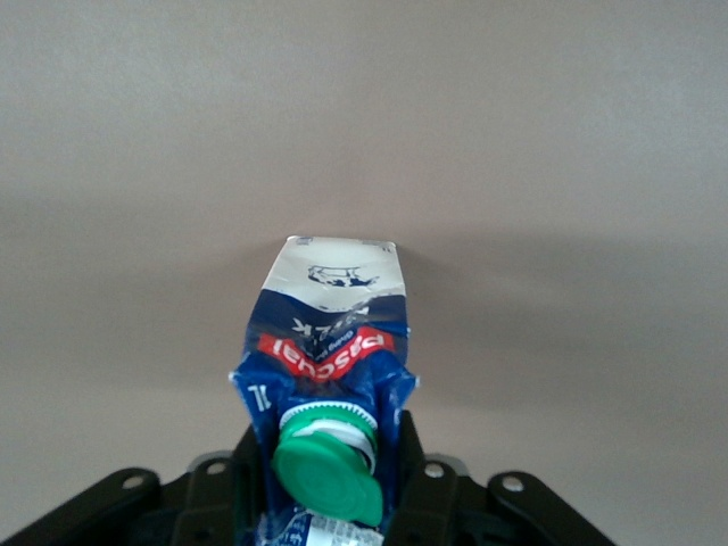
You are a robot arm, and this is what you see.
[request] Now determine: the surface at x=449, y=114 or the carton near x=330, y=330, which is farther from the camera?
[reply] The surface at x=449, y=114.
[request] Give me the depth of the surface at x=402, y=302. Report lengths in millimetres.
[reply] 201 mm.
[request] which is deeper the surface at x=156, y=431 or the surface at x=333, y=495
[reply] The surface at x=156, y=431.
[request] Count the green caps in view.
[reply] One
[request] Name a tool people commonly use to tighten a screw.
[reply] A screwdriver
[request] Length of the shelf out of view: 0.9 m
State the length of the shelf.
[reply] 0.9 m
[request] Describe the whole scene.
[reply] A crumpled blue and white carton with a red label and a green cap is held between the black jaws of a gripper. Behind it is a plain greyish-beige surface with soft shadows on both sides.
